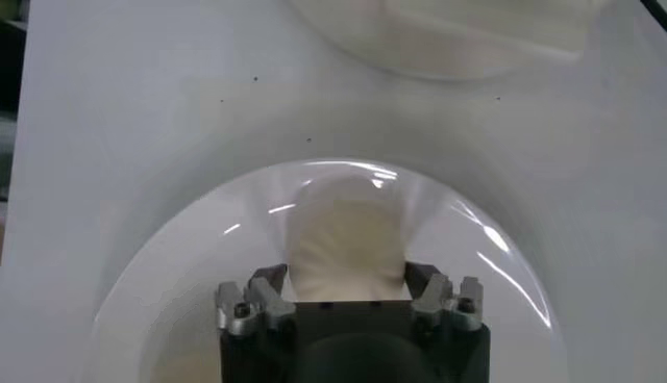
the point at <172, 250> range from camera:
22.2 cm
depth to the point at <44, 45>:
24.6 cm
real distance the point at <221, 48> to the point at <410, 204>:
18.2 cm
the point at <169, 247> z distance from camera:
22.0 cm
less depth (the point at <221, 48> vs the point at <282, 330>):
the point at <282, 330>
